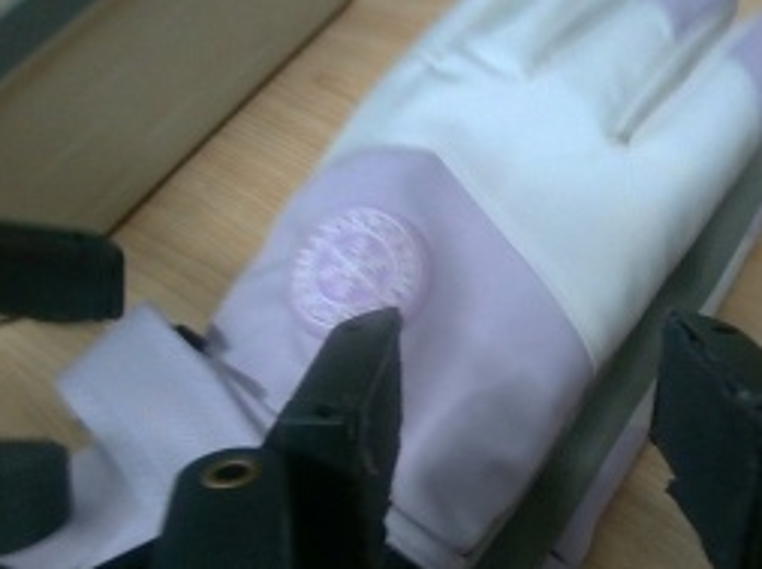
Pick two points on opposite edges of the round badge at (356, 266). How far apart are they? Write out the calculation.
True size ≈ 2.7 cm
Edge pixels: (292, 278), (422, 254)
Size in the image = √((422 - 292)² + (278 - 254)²) = 132 px
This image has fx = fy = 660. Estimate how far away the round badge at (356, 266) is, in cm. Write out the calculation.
Distance from the camera = focal length × true size / size in the image = 660 × 2.7 / 132 = 13.5 cm
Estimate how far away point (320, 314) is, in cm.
13.0
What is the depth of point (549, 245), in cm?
13.2
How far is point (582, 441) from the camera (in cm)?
15.8
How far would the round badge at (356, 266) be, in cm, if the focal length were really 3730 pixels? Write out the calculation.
Distance from the camera = focal length × true size / size in the image = 3730 × 2.7 / 132 = 76.3 cm
